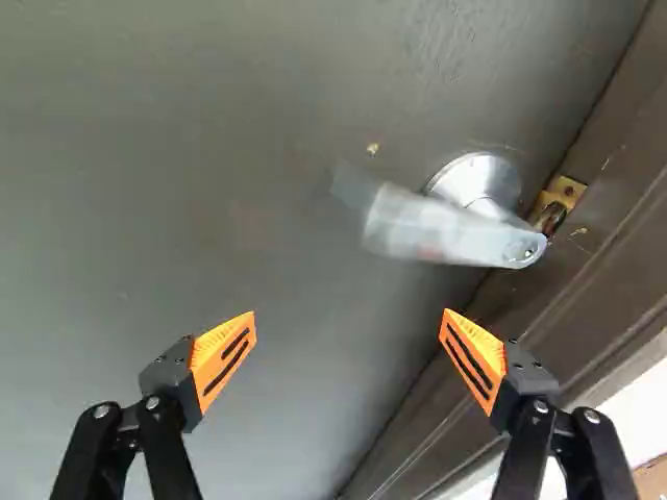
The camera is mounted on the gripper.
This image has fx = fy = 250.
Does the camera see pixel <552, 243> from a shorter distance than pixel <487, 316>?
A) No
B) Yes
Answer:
B) Yes
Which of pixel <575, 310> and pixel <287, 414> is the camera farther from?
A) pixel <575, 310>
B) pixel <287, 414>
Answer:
B) pixel <287, 414>
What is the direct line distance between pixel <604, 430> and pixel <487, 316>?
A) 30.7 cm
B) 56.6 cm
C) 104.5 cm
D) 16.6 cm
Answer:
D) 16.6 cm
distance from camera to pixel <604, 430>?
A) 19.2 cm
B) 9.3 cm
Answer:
B) 9.3 cm
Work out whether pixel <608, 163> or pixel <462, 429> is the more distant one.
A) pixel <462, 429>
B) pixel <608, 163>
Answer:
A) pixel <462, 429>
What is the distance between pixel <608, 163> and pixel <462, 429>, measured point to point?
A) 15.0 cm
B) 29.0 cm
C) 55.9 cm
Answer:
B) 29.0 cm
